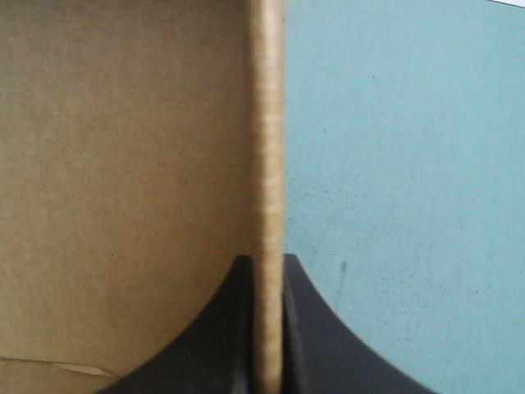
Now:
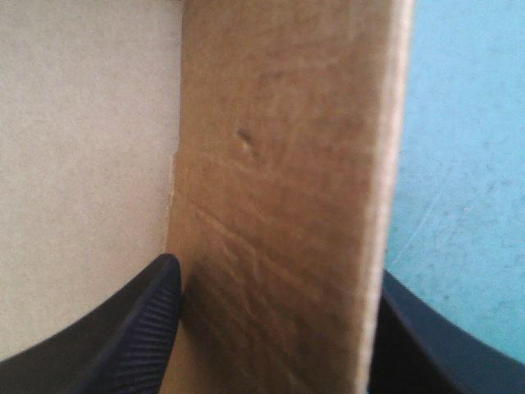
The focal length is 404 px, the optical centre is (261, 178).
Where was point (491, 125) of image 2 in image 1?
[284, 150]
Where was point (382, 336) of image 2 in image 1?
on the gripper
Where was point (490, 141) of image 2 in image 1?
[284, 155]
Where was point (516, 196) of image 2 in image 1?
[295, 174]
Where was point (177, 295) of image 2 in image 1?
on the gripper
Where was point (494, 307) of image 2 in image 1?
[292, 216]
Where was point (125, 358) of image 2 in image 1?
on the gripper
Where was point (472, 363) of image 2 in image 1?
on the gripper
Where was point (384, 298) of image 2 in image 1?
on the gripper
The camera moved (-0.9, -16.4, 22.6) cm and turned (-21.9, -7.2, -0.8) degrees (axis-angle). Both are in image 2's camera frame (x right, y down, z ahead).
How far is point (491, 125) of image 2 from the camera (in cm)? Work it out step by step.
Same point in image 1: (284, 150)
Lens distortion: small
Without the rotation = (284, 150) rotated by (21.9, 7.2, 0.8) degrees = (343, -19)
Shift in x = 343 - 491 = -148 px
Pixels from centre = 343 - 261 = 82 px
Depth = (focal length * move right - pixels from centre * move ahead) / shift = (404 * (-0.9) - 82 * 22.6) / (-148) = (-363.6 - 1853.2) / (-148) = -2216.8 / (-148) = 15.0 cm
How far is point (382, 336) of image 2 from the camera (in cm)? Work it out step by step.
Same point in image 1: it moves with the camera, so can't triangulate
Depth by eye ~ 9.3 cm
